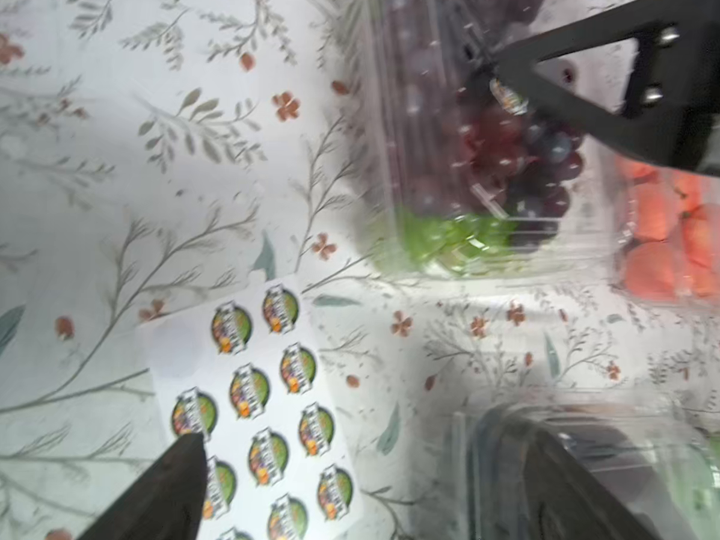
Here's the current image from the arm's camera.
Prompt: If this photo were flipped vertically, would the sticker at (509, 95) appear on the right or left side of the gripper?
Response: right

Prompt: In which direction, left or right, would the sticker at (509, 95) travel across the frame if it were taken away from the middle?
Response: right

